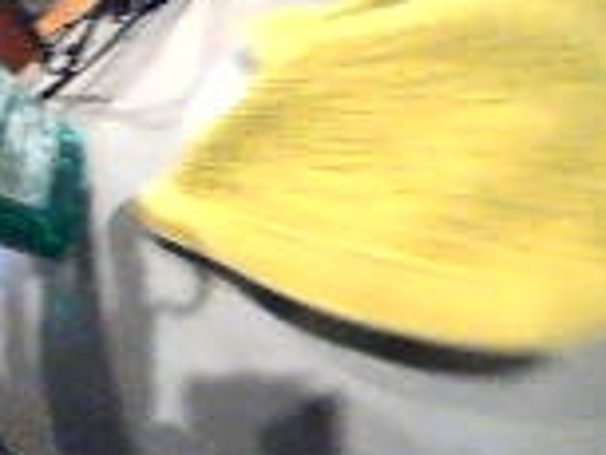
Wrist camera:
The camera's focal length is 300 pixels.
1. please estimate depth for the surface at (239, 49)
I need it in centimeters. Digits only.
14.5
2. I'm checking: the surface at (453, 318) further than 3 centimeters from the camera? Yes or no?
yes
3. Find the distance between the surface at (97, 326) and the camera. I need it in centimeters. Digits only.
10.4
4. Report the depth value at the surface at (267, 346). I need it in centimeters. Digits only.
9.0
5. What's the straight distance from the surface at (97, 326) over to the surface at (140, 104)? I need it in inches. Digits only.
4.9
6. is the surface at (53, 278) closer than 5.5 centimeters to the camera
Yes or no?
no
